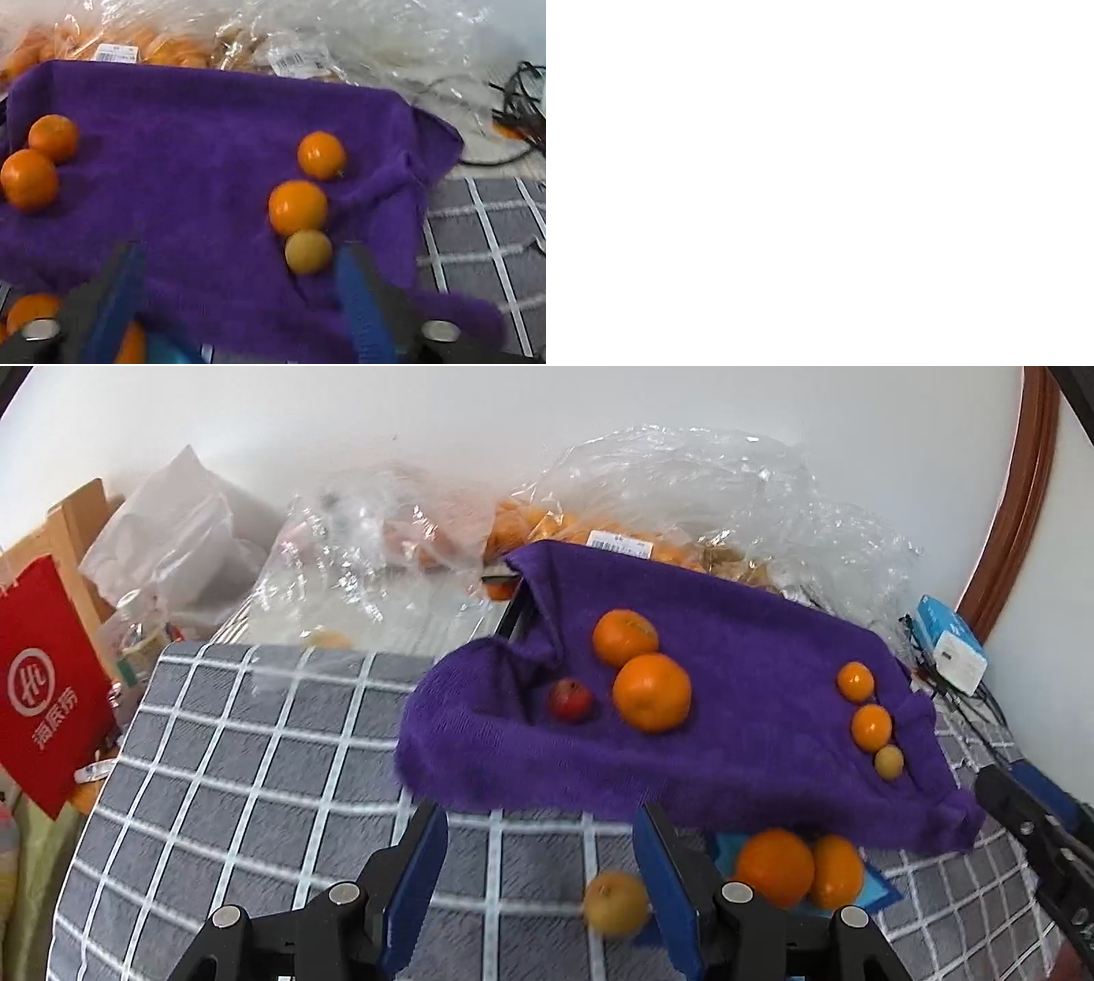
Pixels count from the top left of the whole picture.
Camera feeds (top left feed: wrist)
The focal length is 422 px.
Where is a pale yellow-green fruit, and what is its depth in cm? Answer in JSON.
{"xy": [308, 252], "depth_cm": 21.3}
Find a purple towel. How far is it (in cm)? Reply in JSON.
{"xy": [178, 182], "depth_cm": 28.4}
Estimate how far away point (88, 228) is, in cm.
25.1
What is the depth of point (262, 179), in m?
0.283
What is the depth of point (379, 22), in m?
0.373
